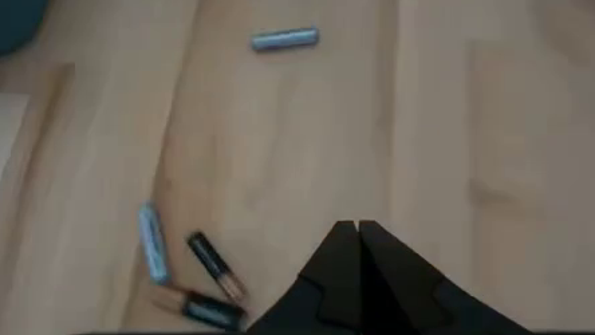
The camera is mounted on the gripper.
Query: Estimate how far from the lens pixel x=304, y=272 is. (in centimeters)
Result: 7.6 cm
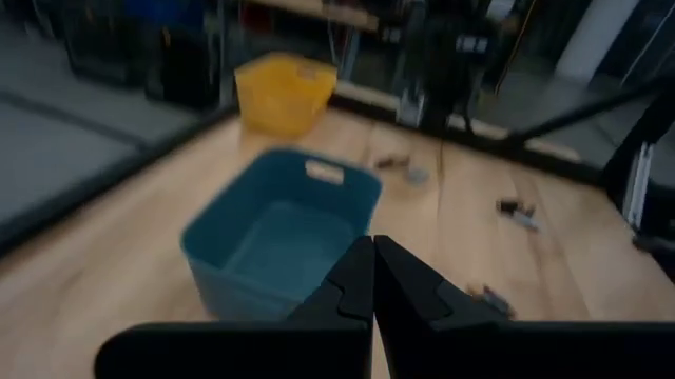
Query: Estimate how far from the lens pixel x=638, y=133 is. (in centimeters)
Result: 61.6 cm
